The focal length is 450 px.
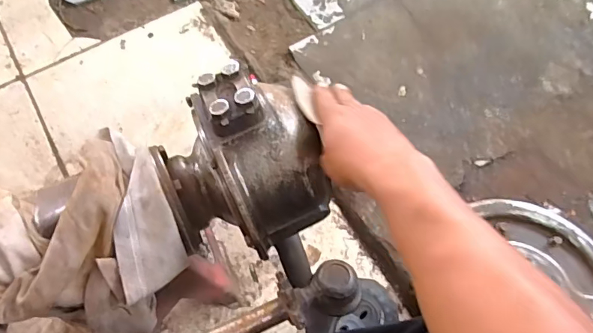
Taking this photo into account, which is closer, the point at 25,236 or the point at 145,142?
the point at 25,236

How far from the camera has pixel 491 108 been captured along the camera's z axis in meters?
0.89

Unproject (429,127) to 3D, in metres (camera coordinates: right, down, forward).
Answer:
(0.231, -0.070, 0.849)

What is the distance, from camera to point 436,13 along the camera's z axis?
3.145ft

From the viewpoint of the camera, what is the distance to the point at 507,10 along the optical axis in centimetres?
97.8

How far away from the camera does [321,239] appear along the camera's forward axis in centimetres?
79.3

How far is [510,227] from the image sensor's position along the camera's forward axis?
2.555ft

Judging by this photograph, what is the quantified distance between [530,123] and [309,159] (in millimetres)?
613

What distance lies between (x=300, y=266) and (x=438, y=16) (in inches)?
26.04

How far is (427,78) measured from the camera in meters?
0.90

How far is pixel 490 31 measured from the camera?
0.95 meters

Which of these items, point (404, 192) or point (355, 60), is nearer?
point (404, 192)

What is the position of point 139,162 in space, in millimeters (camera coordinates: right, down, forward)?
(-157, -4, 430)

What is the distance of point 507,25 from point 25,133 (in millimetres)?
964

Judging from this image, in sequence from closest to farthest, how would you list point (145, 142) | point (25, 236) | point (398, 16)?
1. point (25, 236)
2. point (145, 142)
3. point (398, 16)

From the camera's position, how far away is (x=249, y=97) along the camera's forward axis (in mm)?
402

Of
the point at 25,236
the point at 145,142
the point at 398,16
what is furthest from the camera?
the point at 398,16

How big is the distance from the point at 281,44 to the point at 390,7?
23.5 centimetres

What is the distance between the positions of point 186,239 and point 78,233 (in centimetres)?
10.3

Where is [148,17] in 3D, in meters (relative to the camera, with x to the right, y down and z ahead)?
(-0.313, -0.312, 0.904)

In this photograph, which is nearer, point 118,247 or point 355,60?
point 118,247

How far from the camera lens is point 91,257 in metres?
0.41

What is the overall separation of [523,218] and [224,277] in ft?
1.61
